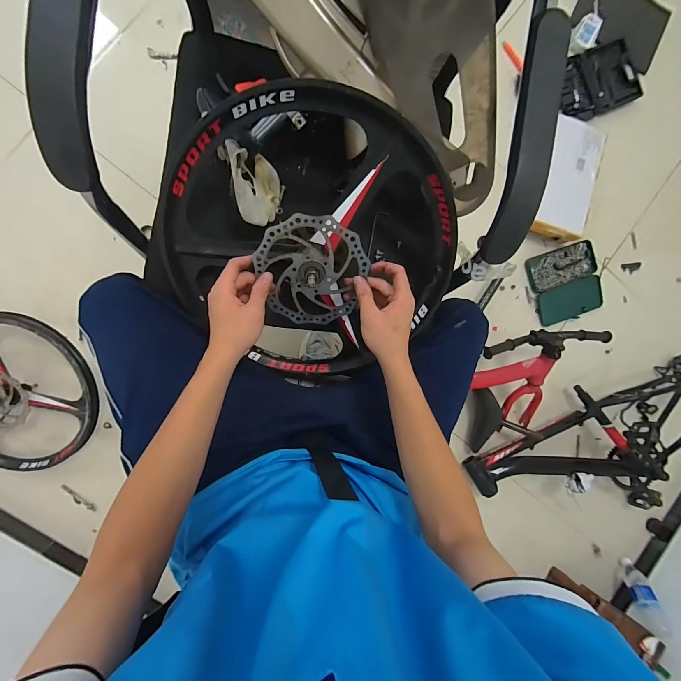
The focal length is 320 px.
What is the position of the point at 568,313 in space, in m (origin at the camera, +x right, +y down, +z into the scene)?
(0.803, -0.093, 1.128)

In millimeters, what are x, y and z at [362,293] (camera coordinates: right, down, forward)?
(29, -62, 424)

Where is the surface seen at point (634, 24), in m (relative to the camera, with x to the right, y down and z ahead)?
(1.008, -1.084, 1.098)

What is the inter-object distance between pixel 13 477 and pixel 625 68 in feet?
7.32

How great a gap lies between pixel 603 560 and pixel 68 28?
183.9cm

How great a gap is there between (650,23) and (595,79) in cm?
27.0

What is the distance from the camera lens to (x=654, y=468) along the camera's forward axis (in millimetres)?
990

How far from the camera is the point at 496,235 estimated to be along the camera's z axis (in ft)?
1.31

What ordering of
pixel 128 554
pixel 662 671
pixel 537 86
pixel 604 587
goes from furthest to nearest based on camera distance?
pixel 604 587
pixel 662 671
pixel 537 86
pixel 128 554

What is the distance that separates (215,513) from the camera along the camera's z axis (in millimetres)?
399

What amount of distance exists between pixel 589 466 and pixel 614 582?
1.430 ft

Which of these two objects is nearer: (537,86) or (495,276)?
(537,86)

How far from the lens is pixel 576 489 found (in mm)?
1008

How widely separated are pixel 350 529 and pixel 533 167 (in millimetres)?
440

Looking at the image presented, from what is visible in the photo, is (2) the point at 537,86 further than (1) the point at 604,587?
No

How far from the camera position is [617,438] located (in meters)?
1.03

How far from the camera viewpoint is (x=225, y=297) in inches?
15.49

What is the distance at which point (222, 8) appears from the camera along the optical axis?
51.4 centimetres

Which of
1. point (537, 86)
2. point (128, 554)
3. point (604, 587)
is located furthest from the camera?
point (604, 587)

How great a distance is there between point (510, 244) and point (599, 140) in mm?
986

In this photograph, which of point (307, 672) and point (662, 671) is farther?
point (662, 671)

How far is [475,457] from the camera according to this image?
41.93 inches

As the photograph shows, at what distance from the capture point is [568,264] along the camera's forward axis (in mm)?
1106
